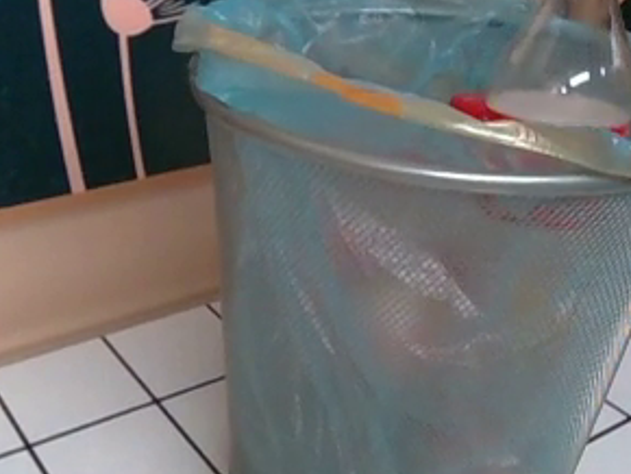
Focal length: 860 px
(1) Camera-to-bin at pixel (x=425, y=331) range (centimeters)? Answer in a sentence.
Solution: That's 37.7cm.
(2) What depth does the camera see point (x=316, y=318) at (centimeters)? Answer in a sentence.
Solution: It's roughly 39.9cm from the lens.
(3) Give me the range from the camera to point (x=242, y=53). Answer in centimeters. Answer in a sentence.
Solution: The camera is 34.4cm from point (x=242, y=53).
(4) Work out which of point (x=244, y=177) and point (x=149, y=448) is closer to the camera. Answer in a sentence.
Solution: Point (x=244, y=177) is closest.
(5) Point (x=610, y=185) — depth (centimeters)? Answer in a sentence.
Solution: I'd estimate 33.1cm.
